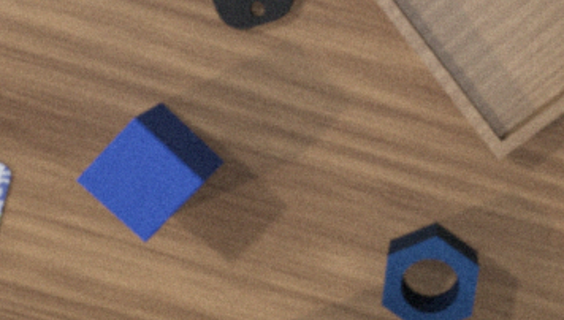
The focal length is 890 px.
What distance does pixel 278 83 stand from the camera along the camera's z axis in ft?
0.819

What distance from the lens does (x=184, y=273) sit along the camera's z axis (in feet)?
0.878

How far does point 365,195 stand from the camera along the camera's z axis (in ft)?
0.829

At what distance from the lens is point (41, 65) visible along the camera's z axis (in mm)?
260

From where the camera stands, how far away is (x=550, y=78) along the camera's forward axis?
233 millimetres
